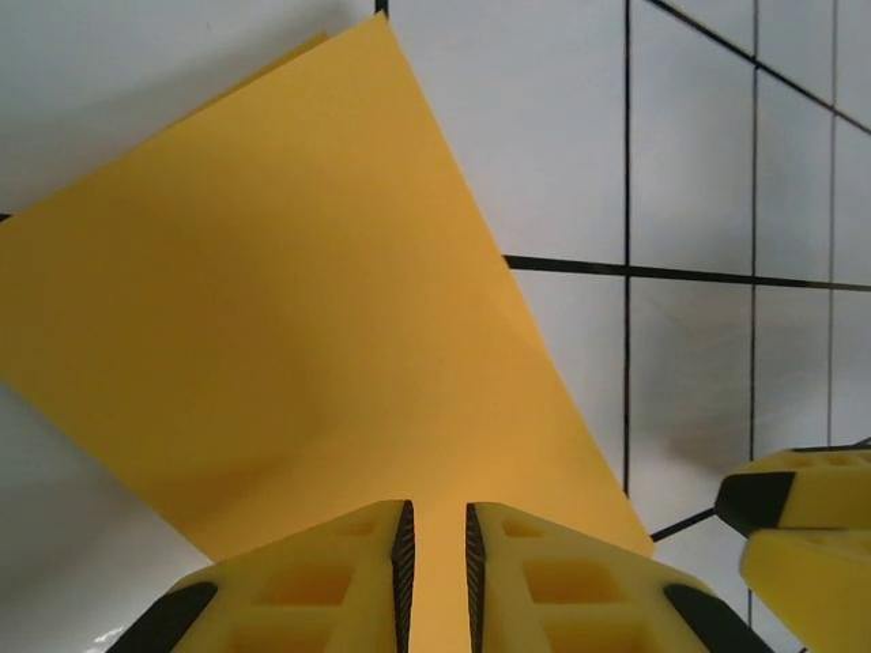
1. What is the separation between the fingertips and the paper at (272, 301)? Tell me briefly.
Something like 5.5cm.
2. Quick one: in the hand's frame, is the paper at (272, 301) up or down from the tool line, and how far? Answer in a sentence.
Move the gripper 2.8cm up.
